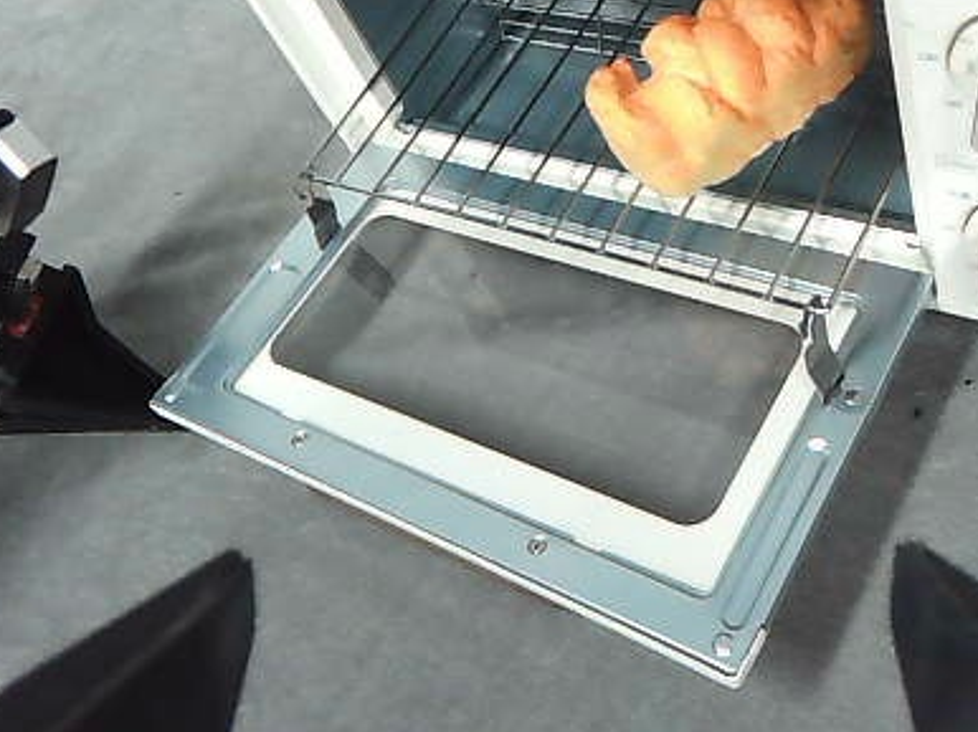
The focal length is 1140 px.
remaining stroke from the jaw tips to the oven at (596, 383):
33.3 cm
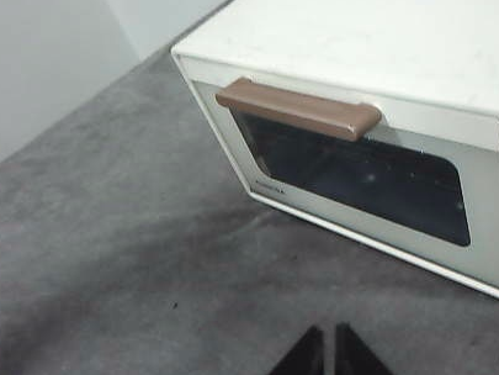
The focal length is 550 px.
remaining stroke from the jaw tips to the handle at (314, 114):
25.3 cm
